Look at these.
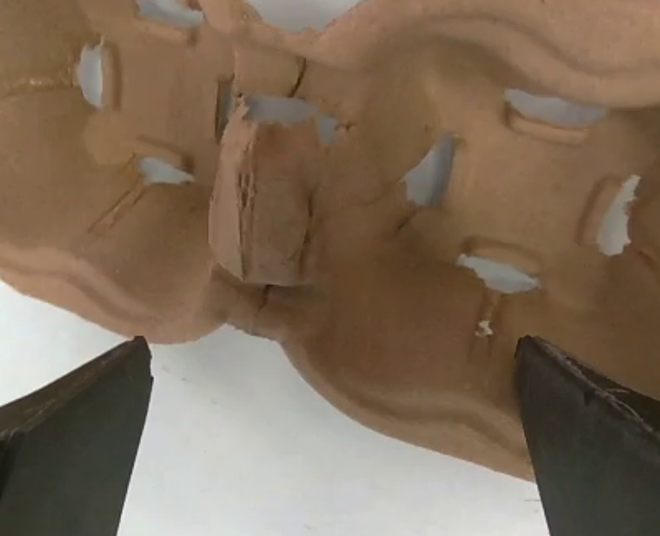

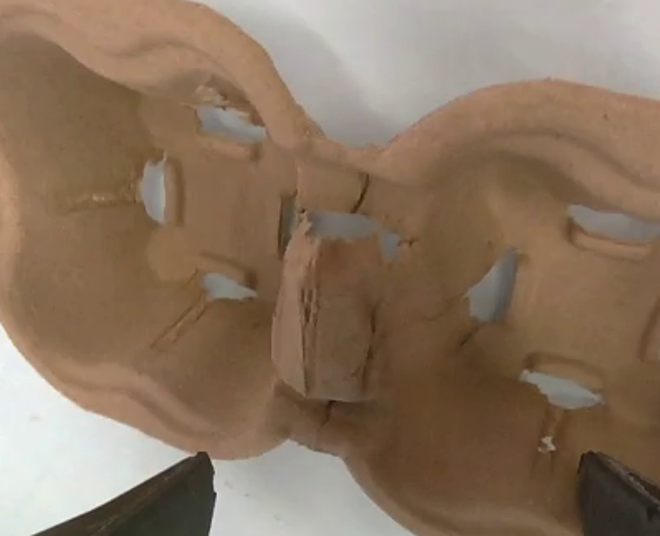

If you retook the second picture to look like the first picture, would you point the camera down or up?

down

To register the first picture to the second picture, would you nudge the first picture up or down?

down

